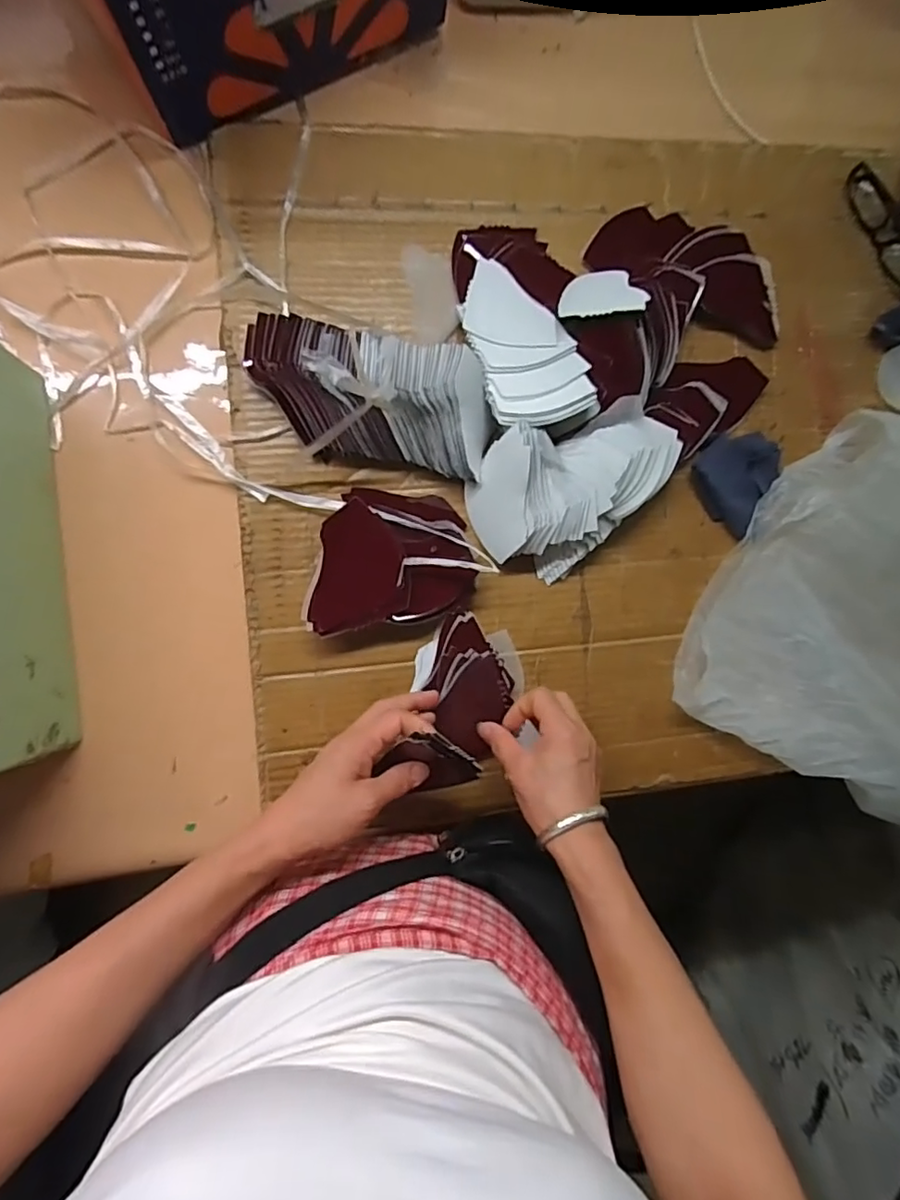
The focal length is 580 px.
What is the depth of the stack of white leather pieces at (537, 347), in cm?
48.7
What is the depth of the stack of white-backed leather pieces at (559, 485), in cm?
49.1
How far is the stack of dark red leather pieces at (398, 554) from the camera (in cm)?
47.2
